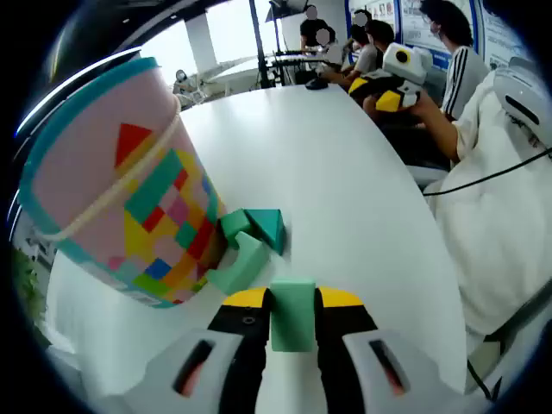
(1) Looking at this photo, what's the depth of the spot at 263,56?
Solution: 72.0cm
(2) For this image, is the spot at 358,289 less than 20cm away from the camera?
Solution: yes
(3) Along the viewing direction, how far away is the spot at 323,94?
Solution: 50.5cm
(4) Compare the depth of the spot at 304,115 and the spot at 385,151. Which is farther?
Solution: the spot at 304,115
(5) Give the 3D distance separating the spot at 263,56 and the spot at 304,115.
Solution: 70.5cm
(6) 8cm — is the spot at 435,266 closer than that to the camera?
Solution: no
